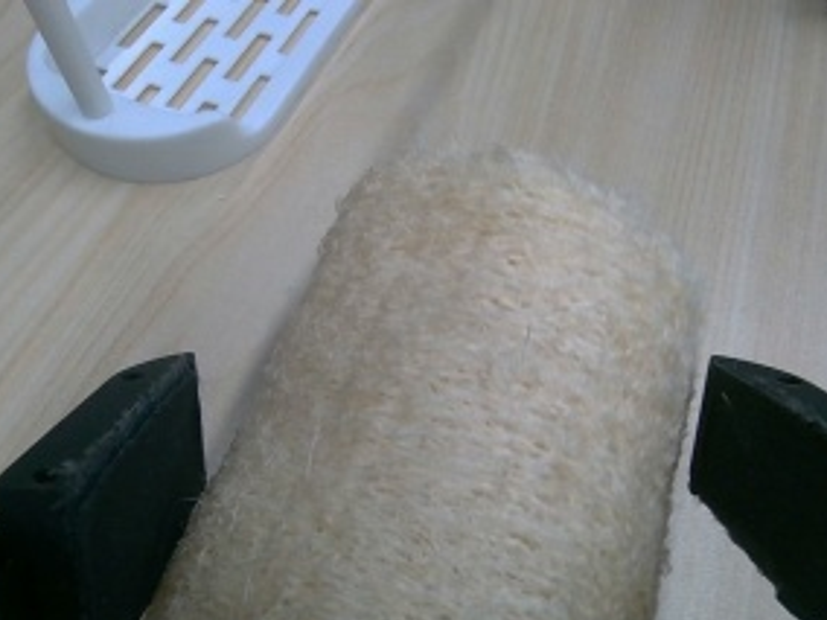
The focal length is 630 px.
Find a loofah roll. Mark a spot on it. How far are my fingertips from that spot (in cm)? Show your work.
Where the fingertips would meet: pixel (447, 391), depth: about 11.4 cm
Loofah roll: pixel (420, 554), depth: about 6.4 cm
Forward = object depth - fingertip depth = 6.4 - 11.4 = -5.0 cm
Right of the fingertips: about -0.7 cm
Down from the fingertips: about 1.3 cm
Straight-line distance = sqrt(forward^2 + right^2 + down^2) = sqrt((-5.0)^2 + (-0.7)^2 + 1.3^2) = 5.2 cm
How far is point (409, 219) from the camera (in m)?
0.087
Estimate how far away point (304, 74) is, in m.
0.178
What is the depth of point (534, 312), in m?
0.079
